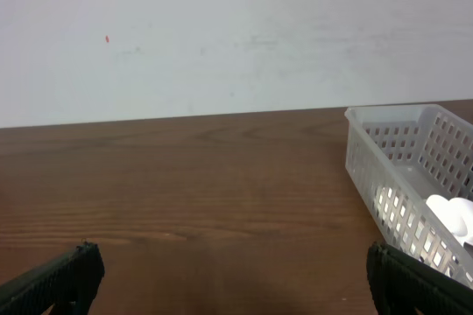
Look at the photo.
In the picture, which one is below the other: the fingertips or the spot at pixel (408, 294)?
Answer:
The spot at pixel (408, 294) appears below the fingertips in the picture.
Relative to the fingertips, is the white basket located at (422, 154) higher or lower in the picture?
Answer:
In the picture, the white basket located at (422, 154) appears higher than the fingertips.
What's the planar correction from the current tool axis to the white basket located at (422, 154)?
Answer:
Move 27.3 centimeters to the right and 10.1 centimeters down.
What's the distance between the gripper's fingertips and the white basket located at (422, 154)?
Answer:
41.4 centimeters in a straight line.
